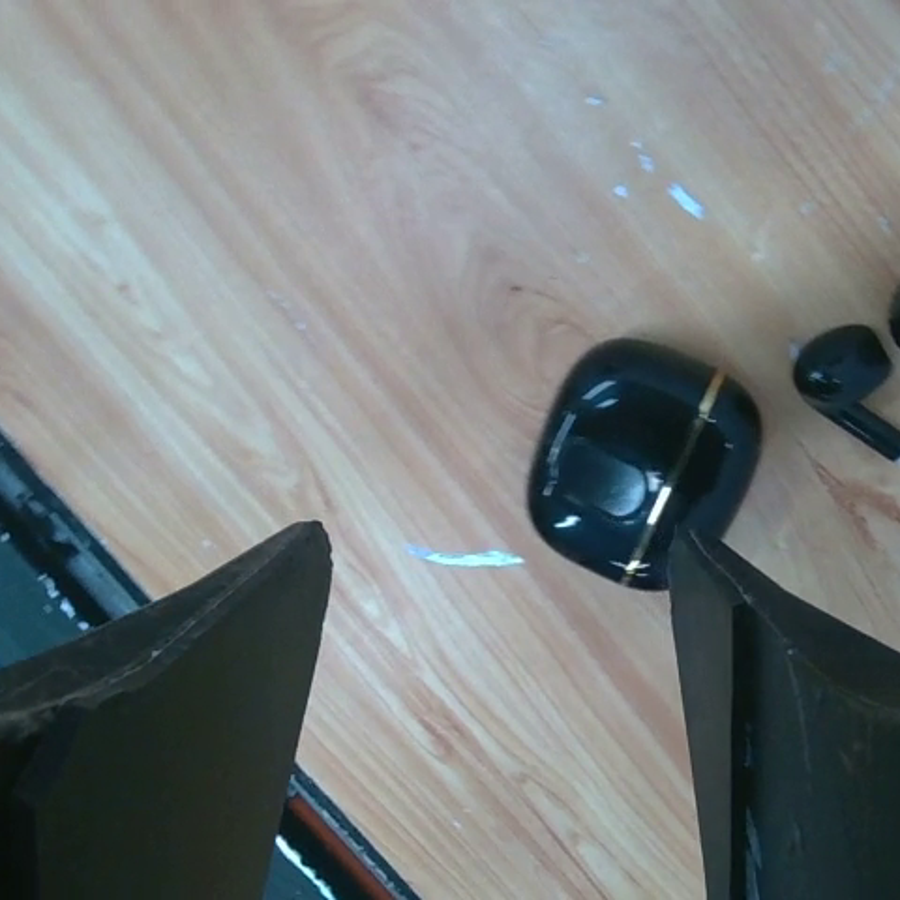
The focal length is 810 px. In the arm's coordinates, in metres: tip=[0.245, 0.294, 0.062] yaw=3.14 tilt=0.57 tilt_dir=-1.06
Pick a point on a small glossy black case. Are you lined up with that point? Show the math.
Small glossy black case: at (647, 450)
Spot straight below the gripper: (534, 481)
Offset right in the image ≈ 0.024 m
Offset up in the image ≈ 0.011 m
Image right, in the arm's axes = (cos(yaw), sin(yaw)) = (cos(3.14), sin(3.14)) = (-1.000, 0.002)
Image up, in the arm's axes = (-sin(yaw), cos(yaw)) = (-0.002, -1.000)
Move = offset right × image right + offset up × image up = 0.024 × (-1.000, 0.002) + 0.011 × (-0.002, -1.000) = (-0.024, -0.011) m
Goal = tip + move = (0.245, 0.294) + (-0.024, -0.011) = (0.221, 0.283) m
Distance to move = √((-0.024)² + (-0.011)²) = 0.026 m
Lined up (within 0.02 m)? 0.026 ≥ 0.02, so no
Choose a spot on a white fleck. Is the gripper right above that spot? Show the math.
White fleck: at (471, 561)
Spot straight below the gripper: (534, 481)
Offset right in the image ≈ -0.025 m
Offset up in the image ≈ -0.036 m
Image right, in the arm's axes = (cos(yaw), sin(yaw)) = (cos(3.14), sin(3.14)) = (-1.000, 0.002)
Image up, in the arm's axes = (-sin(yaw), cos(yaw)) = (-0.002, -1.000)
Move = offset right × image right + offset up × image up = -0.025 × (-1.000, 0.002) + (-0.036) × (-0.002, -1.000) = (0.025, 0.036) m
Goal = tip + move = (0.245, 0.294) + (0.025, 0.036) = (0.270, 0.330) m
Distance to move = √(0.025² + 0.036²) = 0.044 m
Lined up (within 0.02 m)? 0.044 ≥ 0.02, so no
